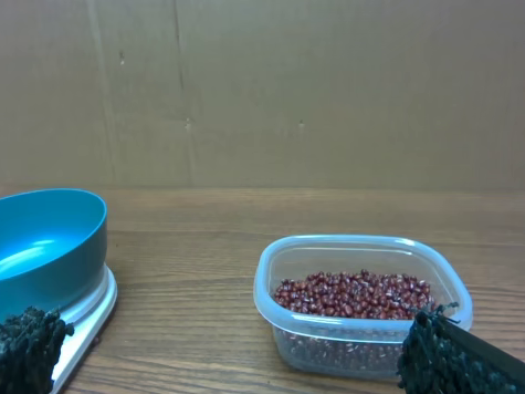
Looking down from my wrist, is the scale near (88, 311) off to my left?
yes

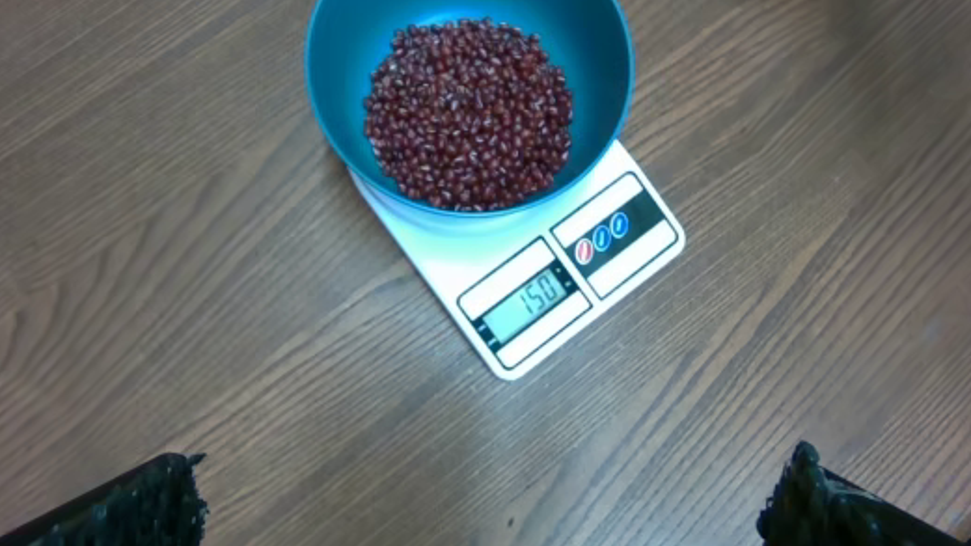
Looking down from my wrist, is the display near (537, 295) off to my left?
no

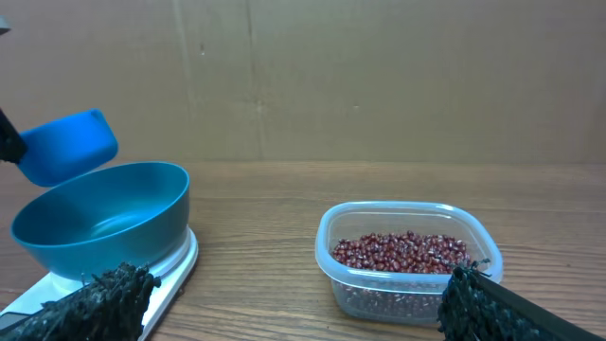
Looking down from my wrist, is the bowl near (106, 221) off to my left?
yes

